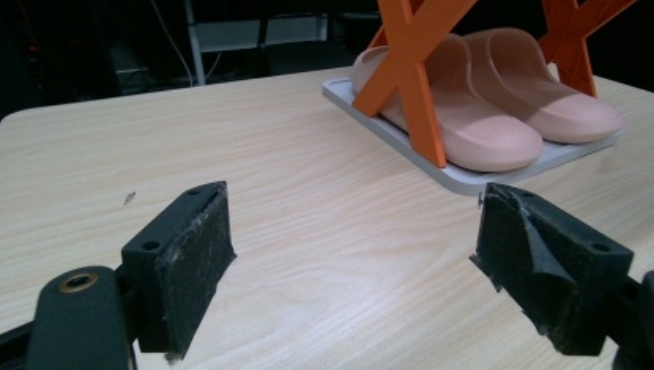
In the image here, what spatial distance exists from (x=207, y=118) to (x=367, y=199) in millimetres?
217

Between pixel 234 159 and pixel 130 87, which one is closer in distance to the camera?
pixel 234 159

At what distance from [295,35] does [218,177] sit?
183.5 cm

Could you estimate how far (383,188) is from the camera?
289 millimetres

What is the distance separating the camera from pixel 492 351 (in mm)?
176

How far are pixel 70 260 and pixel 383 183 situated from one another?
231 mm

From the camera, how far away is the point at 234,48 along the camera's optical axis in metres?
1.914

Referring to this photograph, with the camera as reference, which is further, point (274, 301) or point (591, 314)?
point (274, 301)

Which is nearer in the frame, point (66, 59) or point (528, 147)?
point (528, 147)

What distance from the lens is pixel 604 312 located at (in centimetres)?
6.7

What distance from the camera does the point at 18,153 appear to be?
313 millimetres

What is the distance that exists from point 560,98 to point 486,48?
0.293ft

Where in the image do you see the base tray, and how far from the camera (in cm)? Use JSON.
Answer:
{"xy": [465, 175], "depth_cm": 28.5}

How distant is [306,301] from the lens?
0.197 metres

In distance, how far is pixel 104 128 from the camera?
35.8 centimetres

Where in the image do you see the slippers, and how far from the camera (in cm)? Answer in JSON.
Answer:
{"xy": [495, 112], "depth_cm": 31.7}

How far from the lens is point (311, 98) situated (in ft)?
1.435

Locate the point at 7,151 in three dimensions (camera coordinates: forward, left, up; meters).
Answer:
(0.315, 0.297, 0.031)

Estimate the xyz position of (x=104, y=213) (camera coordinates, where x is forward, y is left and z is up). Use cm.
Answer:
(25.1, 16.4, -2.1)
